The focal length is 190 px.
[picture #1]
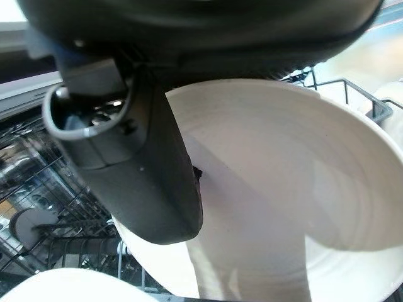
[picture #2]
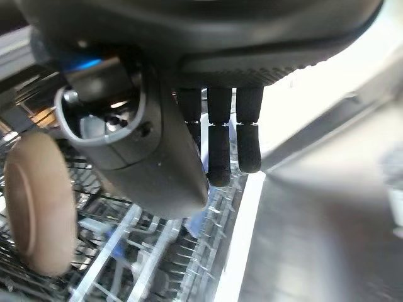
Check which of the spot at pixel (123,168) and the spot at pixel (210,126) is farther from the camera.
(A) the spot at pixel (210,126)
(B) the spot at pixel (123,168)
A

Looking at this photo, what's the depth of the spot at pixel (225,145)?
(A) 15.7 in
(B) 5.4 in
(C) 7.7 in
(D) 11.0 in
B

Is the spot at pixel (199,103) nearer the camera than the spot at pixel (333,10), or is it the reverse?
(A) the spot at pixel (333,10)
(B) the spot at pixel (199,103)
A

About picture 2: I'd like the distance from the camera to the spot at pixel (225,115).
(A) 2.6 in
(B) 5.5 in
B

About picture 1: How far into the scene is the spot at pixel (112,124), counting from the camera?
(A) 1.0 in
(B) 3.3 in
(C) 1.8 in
C

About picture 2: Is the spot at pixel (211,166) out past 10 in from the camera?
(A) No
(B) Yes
A

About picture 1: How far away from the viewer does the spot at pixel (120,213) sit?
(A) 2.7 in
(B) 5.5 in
A

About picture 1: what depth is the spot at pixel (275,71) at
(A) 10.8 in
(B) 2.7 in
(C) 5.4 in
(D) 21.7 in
B

